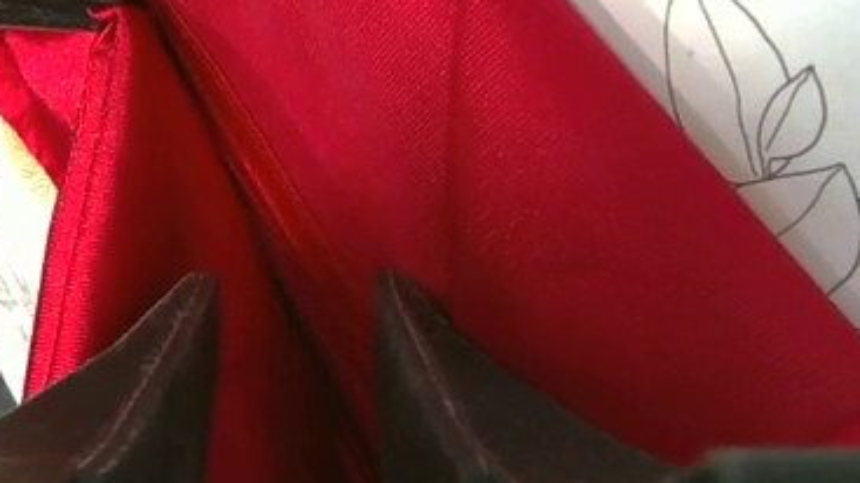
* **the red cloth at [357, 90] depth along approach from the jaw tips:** 1.6 cm
